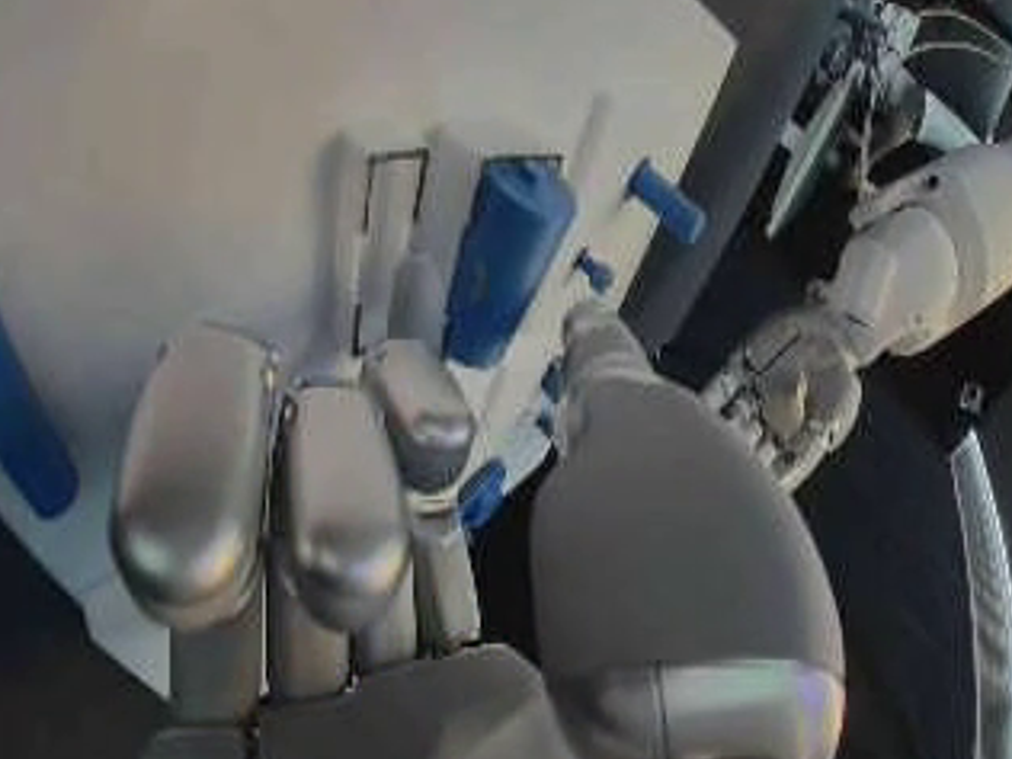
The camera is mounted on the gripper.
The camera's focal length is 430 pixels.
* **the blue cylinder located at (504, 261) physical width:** 28 millimeters
